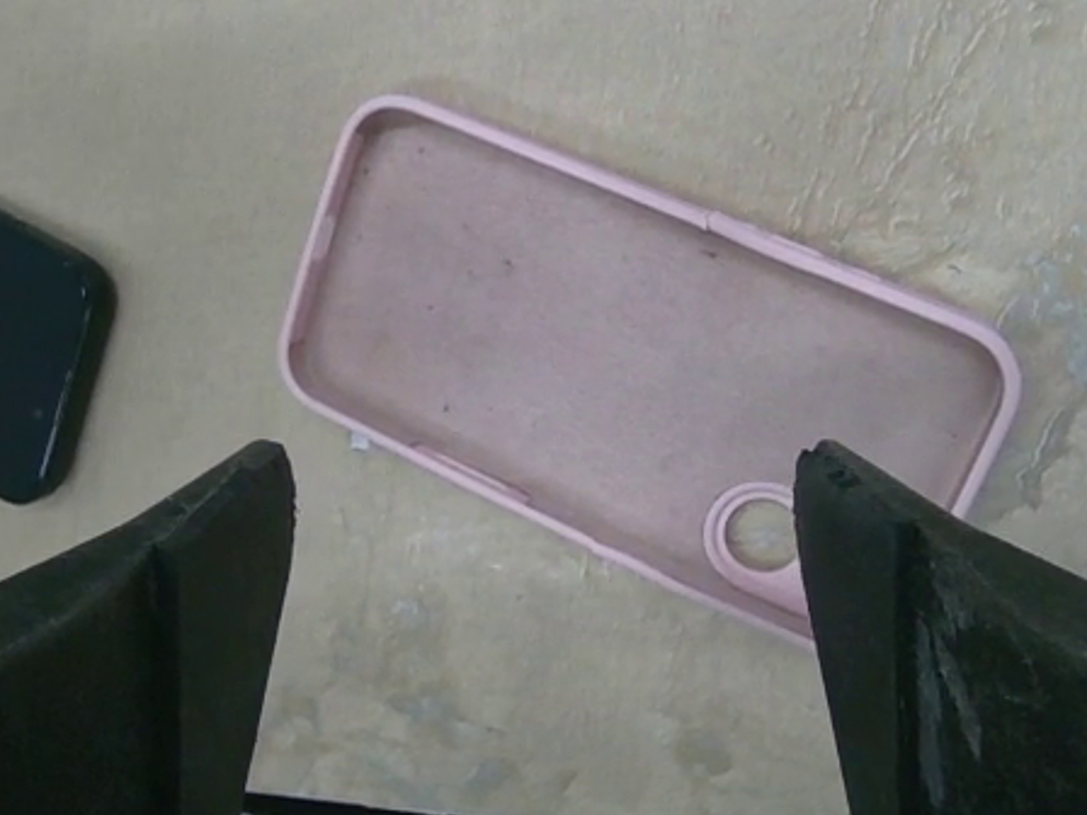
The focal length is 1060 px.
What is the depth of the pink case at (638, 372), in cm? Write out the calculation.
Actual size ~ 8.0 cm
Edge pixels: (571, 539), (705, 211)
Size in the image = sqrt((705 - 571)**2 + (539 - 211)**2) = 354 px
Depth = focal length * actual size / size in the image = 1060 * 8.0 / 354 = 24.0 cm
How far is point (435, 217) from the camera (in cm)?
23.9
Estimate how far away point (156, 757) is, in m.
0.098
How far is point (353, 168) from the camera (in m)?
0.243
